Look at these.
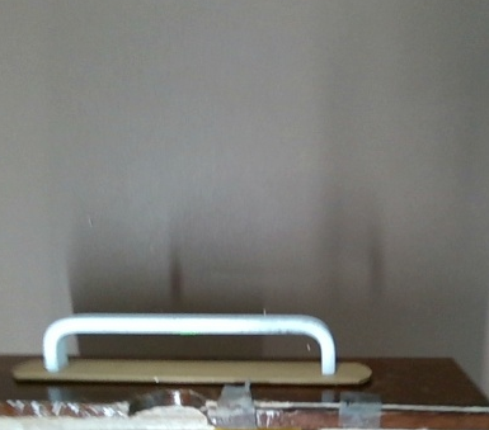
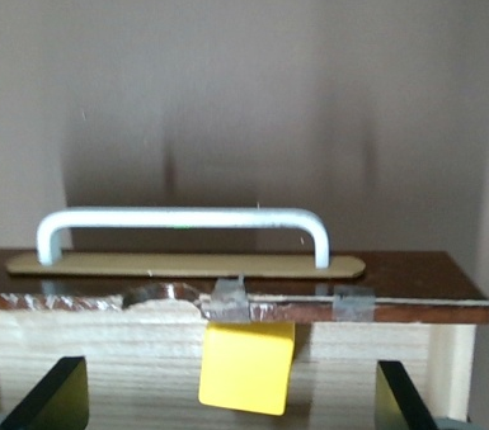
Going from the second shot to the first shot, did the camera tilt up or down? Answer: up
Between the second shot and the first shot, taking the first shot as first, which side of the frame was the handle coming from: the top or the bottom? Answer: the bottom
